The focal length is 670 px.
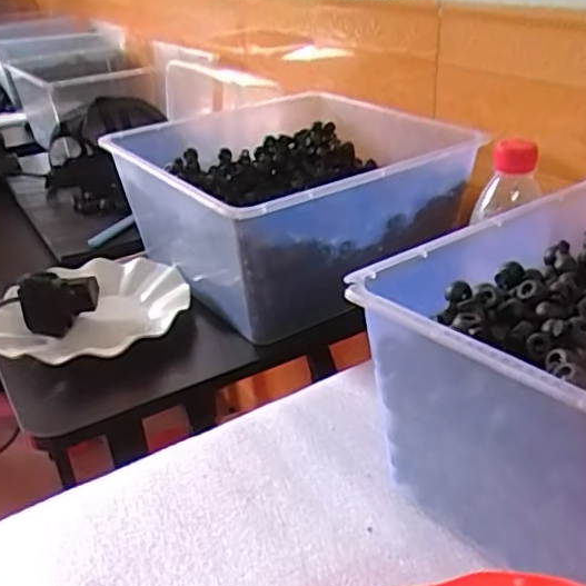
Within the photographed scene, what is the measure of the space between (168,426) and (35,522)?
6.33 inches

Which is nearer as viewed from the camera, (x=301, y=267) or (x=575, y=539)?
(x=575, y=539)

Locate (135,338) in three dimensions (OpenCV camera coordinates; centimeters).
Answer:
(-13.8, 4.0, 58.8)

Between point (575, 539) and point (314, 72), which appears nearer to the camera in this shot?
point (575, 539)

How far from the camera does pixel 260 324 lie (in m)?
0.60

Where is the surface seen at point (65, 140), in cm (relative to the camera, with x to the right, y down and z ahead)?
(-31.6, -21.1, 93.3)

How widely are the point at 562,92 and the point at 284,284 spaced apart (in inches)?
12.38

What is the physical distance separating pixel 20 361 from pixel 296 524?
0.29m

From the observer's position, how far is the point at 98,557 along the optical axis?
39.8 centimetres

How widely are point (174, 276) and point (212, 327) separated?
0.258 ft

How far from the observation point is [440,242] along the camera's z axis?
42.4cm

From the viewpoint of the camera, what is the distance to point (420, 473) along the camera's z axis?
1.331ft

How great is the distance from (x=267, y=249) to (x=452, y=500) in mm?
259

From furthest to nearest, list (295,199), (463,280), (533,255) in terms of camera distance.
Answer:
(295,199) > (533,255) > (463,280)

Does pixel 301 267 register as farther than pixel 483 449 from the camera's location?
Yes

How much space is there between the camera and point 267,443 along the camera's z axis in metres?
0.48

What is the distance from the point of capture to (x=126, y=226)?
0.81 meters

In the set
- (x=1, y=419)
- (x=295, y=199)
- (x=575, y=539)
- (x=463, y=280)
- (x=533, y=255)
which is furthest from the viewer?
(x=1, y=419)

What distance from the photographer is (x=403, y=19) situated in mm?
752

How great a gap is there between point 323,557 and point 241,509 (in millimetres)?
64

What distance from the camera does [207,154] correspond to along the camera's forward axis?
0.84 meters

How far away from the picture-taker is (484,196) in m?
0.53

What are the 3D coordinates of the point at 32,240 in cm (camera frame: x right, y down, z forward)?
(-31.9, -6.4, 82.6)
